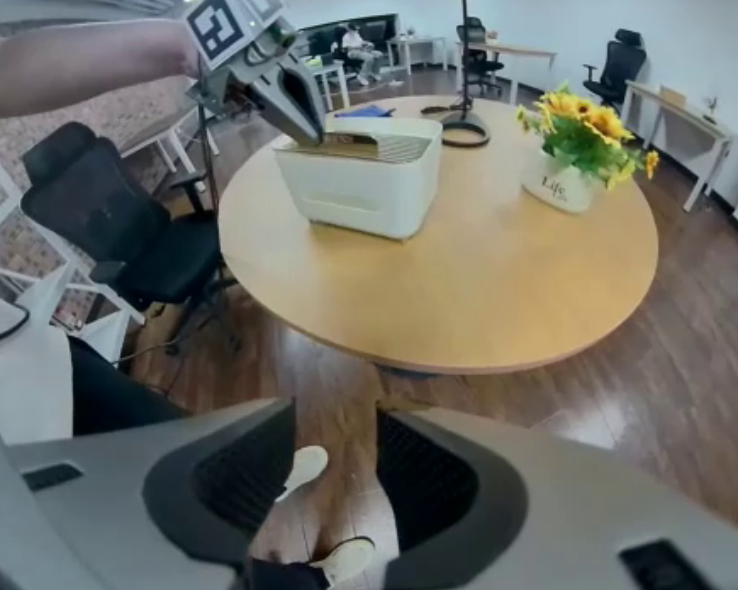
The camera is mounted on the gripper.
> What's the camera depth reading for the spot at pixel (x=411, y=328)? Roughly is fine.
About 11 inches.
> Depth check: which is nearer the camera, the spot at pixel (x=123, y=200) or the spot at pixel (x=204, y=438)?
The spot at pixel (x=204, y=438).
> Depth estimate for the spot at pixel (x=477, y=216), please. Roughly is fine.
About 15 inches.
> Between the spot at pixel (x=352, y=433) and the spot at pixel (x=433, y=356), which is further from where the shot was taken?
The spot at pixel (x=352, y=433).
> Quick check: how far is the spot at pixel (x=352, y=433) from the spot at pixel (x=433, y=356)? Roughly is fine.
About 29 inches.
